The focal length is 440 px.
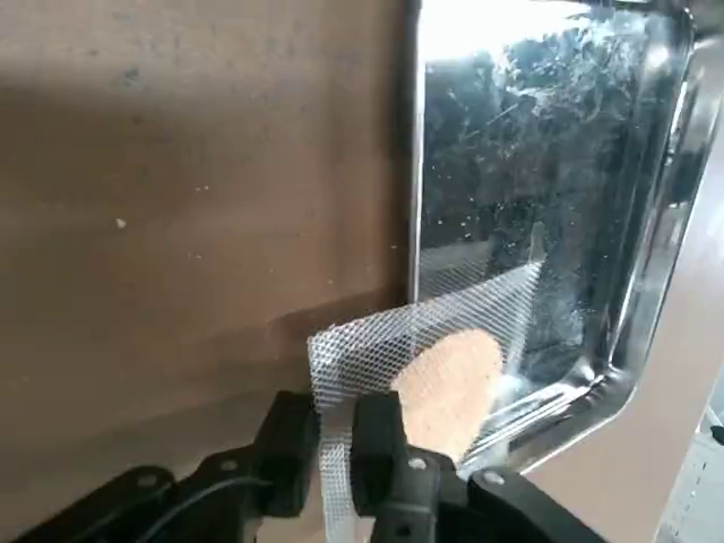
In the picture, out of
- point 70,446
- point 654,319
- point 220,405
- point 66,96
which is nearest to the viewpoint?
point 66,96

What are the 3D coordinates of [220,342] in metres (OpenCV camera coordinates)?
(-0.052, 0.024, 0.155)

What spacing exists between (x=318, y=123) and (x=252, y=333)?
78 mm

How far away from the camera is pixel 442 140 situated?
173 millimetres

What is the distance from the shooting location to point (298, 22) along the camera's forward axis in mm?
131

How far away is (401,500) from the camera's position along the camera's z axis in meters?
0.087

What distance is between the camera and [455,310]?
0.200 metres

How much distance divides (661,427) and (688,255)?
205 mm

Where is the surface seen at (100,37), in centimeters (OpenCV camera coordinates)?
(-6.7, -6.0, 10.9)

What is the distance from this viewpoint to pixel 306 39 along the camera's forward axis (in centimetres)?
13.4

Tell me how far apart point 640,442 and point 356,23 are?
457 millimetres

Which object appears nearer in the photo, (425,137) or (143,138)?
(143,138)

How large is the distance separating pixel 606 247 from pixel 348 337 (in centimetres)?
18.5

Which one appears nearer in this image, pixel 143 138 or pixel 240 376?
pixel 143 138

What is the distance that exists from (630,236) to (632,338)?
0.074 meters

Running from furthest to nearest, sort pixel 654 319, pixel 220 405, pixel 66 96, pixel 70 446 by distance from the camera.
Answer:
pixel 654 319 > pixel 220 405 > pixel 70 446 > pixel 66 96

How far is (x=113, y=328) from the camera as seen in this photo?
0.135m

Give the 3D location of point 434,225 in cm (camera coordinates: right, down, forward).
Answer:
(2.9, -2.1, 18.6)

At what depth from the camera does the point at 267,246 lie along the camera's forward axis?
0.152 m

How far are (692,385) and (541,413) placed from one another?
259 mm

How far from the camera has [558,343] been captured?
0.274m

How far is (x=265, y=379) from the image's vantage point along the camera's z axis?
0.560ft

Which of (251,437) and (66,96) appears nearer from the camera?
(66,96)
